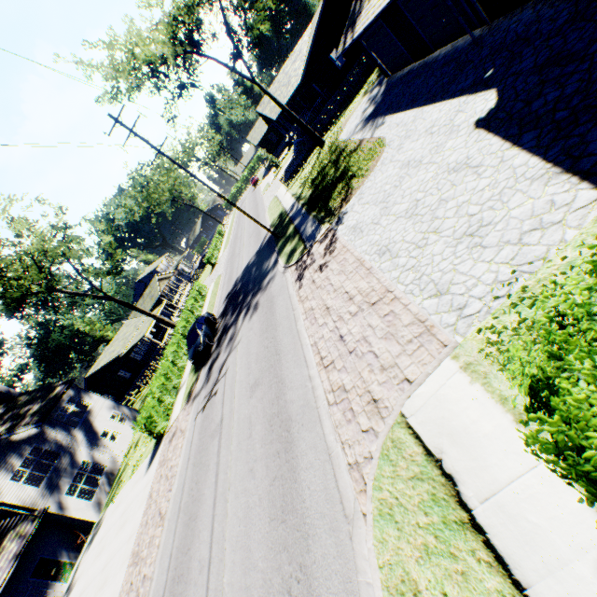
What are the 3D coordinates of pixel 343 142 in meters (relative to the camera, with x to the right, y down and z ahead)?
(3.18, -10.97, 20.95)

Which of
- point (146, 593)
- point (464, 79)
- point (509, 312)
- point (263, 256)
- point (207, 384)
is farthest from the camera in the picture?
point (263, 256)

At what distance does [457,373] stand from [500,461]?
1463 millimetres

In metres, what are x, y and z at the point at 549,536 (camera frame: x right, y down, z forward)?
(2.79, 2.64, 3.31)

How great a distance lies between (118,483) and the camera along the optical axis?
22.3 meters

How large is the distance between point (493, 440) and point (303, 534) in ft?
14.2

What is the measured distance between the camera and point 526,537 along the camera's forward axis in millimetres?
3449

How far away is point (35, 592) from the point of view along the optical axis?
58.5ft

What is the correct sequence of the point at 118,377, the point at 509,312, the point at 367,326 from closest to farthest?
the point at 509,312 → the point at 367,326 → the point at 118,377

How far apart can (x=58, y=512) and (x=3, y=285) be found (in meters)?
18.7

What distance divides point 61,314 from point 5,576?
66.8 m

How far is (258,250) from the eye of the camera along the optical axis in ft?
83.7

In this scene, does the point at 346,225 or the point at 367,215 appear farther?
the point at 346,225

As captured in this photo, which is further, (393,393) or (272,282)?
(272,282)

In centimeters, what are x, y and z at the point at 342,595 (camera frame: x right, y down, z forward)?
(72, 483, 486)

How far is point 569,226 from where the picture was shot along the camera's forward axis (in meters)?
5.05

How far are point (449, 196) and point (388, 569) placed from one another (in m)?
8.24

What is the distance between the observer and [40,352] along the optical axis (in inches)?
2835

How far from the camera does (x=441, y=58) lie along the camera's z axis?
14.2 metres

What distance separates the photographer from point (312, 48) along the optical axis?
2895 centimetres

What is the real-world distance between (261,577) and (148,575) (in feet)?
23.9

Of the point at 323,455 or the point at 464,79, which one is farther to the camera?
the point at 464,79

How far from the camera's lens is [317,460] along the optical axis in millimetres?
6898
